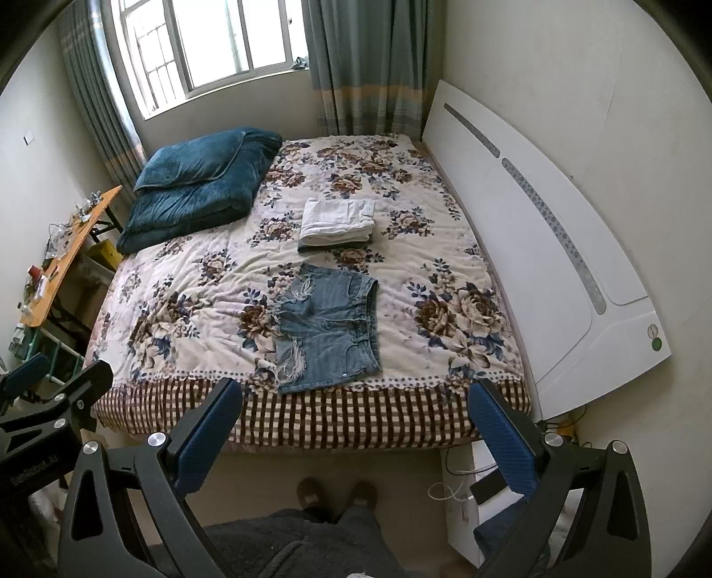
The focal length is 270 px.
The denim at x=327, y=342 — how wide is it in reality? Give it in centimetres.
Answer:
31.4
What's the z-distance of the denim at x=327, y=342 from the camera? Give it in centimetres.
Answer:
83.2
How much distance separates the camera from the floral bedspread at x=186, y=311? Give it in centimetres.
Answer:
91.5
